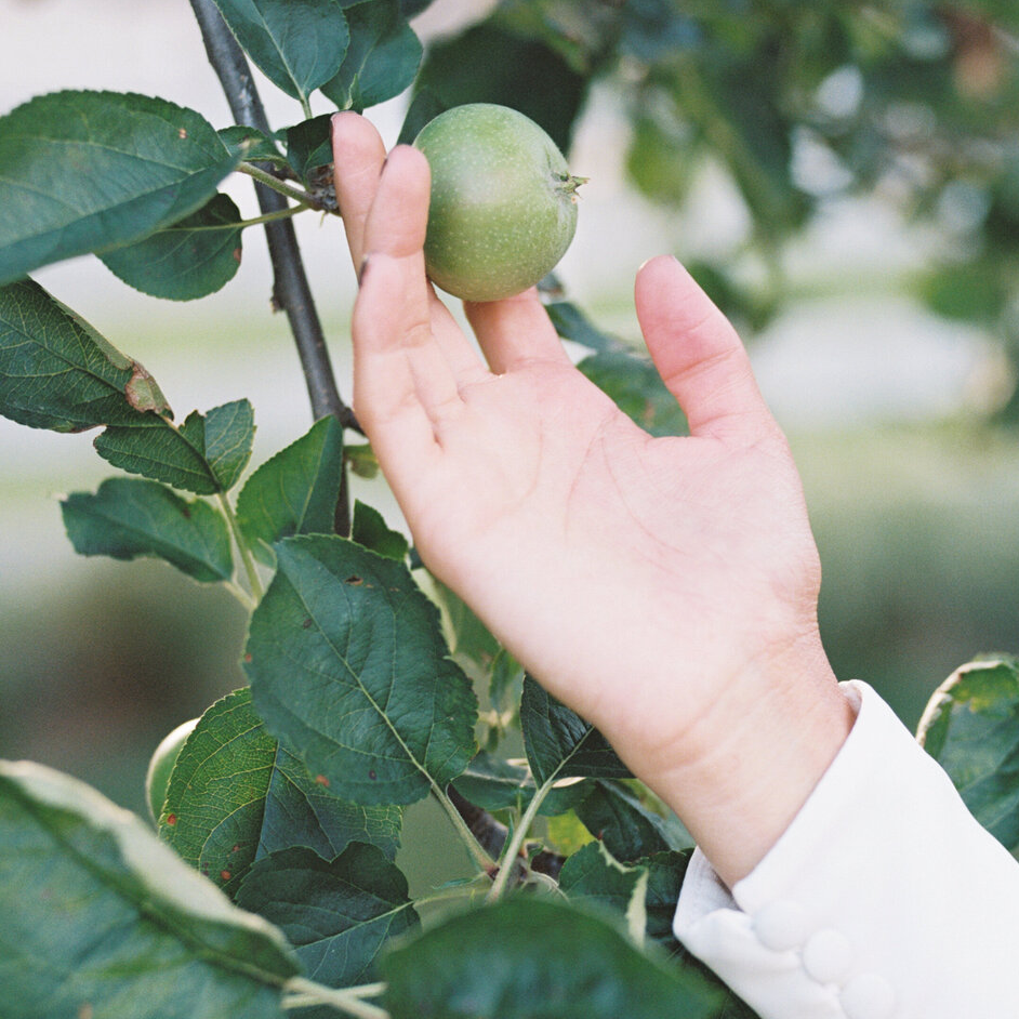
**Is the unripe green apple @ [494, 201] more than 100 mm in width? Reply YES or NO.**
NO

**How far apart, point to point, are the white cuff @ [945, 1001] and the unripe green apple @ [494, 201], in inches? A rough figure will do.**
The Euclidean distance from the white cuff @ [945, 1001] to the unripe green apple @ [494, 201] measures 8 in.

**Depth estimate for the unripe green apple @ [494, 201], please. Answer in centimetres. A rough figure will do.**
The unripe green apple @ [494, 201] is at a depth of 41 cm.

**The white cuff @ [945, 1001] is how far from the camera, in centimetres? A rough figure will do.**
The white cuff @ [945, 1001] lies at roughly 39 cm from the camera.

